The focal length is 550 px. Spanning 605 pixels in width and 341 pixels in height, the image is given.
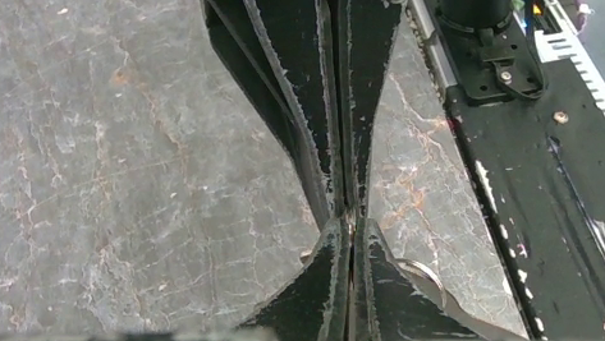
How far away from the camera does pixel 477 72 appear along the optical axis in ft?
1.454

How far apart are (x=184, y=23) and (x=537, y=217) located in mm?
363

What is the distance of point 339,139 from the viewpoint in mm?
143

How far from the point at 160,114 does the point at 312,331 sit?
41.5 cm

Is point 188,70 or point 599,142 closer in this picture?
point 599,142

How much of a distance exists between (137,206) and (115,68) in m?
0.154

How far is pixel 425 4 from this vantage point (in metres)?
0.495

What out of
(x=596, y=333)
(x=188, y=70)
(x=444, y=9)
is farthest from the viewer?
(x=188, y=70)

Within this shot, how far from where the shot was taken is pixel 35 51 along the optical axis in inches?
21.12

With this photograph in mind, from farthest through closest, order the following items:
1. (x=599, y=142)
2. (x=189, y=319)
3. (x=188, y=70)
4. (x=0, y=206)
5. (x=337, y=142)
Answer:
(x=188, y=70) → (x=0, y=206) → (x=599, y=142) → (x=189, y=319) → (x=337, y=142)

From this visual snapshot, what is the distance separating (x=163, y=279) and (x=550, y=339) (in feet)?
0.830

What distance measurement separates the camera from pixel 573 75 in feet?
1.425

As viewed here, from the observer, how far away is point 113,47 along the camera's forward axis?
20.76 inches

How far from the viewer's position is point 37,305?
0.386 m

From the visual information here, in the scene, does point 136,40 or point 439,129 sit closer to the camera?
point 439,129

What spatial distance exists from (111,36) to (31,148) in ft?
0.439

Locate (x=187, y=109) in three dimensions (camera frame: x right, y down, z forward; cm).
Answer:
(-9.4, -5.1, 47.2)

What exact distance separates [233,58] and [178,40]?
0.369 meters

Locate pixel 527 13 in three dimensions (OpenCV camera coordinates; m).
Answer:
(0.192, -0.134, 0.451)

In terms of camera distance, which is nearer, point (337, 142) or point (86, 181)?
point (337, 142)

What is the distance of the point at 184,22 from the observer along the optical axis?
1.756ft

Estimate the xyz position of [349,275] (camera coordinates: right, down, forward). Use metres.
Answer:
(0.009, 0.020, 0.108)

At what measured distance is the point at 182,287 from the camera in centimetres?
37.9
